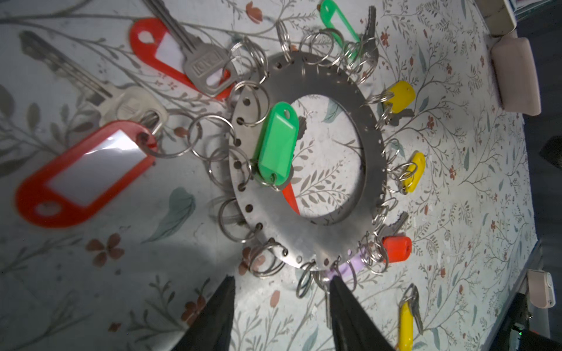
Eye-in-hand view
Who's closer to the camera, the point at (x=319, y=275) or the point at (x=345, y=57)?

point at (x=319, y=275)

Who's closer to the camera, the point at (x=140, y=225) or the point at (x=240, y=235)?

point at (x=140, y=225)

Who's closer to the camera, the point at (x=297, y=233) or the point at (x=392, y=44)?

point at (x=297, y=233)

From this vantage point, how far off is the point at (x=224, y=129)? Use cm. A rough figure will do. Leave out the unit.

11

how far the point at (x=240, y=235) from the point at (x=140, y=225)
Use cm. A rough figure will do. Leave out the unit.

5

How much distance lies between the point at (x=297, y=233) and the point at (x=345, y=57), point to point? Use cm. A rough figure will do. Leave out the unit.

14

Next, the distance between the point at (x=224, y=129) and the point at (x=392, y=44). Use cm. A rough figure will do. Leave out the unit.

19

